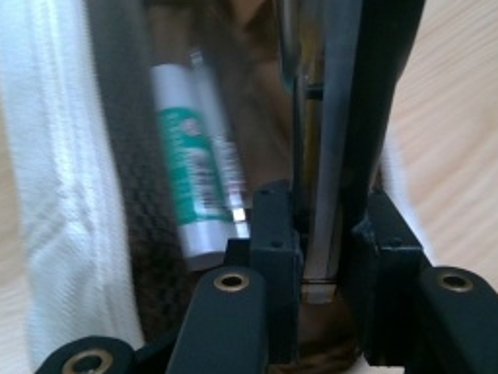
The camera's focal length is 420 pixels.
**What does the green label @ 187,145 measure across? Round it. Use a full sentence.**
The physical width of the green label @ 187,145 comes out to 2 cm.

